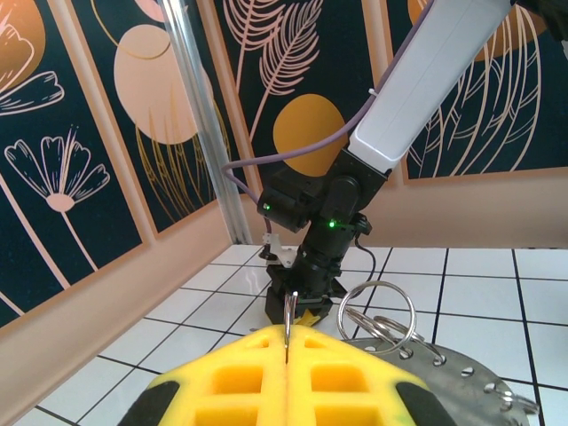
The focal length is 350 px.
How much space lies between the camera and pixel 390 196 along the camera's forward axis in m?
0.739

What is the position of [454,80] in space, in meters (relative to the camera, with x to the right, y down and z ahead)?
(0.153, -0.119, 0.308)

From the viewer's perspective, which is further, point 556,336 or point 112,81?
point 112,81

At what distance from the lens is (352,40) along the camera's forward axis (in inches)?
25.78

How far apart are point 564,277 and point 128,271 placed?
0.724 m

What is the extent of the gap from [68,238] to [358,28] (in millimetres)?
631

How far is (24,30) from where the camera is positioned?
1.770ft

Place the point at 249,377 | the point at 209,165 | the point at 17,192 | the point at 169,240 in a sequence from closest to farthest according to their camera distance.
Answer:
the point at 249,377
the point at 17,192
the point at 169,240
the point at 209,165

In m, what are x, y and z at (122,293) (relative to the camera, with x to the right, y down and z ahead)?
(-0.306, 0.150, 0.667)

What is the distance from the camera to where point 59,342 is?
1.853ft

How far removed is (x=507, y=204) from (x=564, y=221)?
0.092m

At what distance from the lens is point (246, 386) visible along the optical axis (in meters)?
0.073

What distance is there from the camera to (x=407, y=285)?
0.560 m

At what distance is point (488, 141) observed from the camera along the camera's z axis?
616 millimetres

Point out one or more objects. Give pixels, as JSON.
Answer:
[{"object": "keyring", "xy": [371, 343]}]

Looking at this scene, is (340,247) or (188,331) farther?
(188,331)

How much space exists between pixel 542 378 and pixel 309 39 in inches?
25.55

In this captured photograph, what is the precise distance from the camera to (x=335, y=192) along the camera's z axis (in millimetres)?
380
